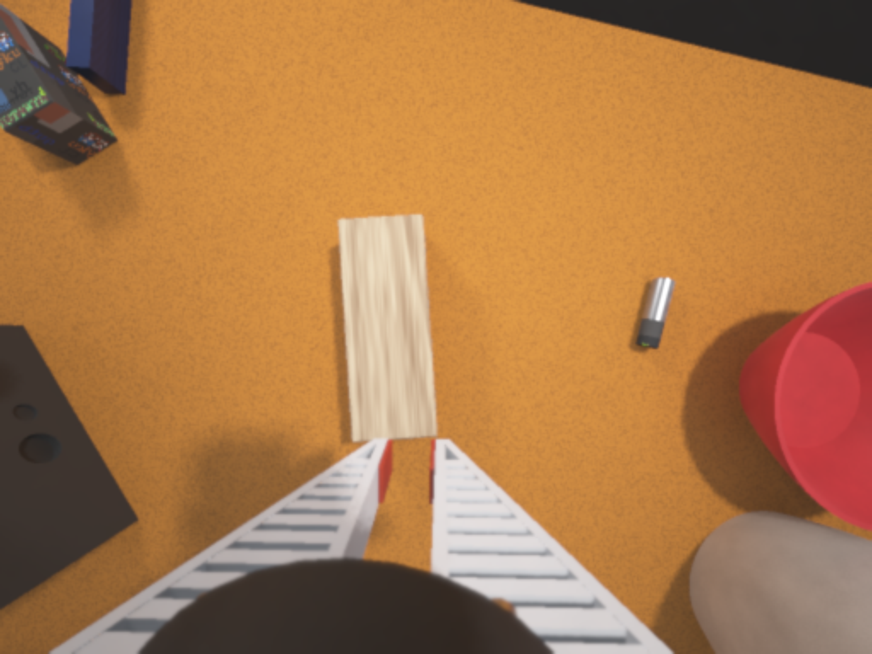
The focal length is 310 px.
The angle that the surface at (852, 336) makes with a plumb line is 35°.
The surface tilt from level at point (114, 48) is 90°.
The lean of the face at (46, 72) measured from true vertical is 1°.
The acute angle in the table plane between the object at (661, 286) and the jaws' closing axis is 76°.
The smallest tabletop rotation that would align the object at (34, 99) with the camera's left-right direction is 58°.
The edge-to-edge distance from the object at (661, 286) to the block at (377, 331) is 150 mm.
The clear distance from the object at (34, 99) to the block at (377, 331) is 188 mm.
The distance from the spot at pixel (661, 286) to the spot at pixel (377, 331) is 202 mm.
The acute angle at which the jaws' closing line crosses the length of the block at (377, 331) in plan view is 86°.
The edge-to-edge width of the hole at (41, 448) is 21 mm.
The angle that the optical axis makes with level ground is 89°.
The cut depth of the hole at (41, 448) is 6 mm.
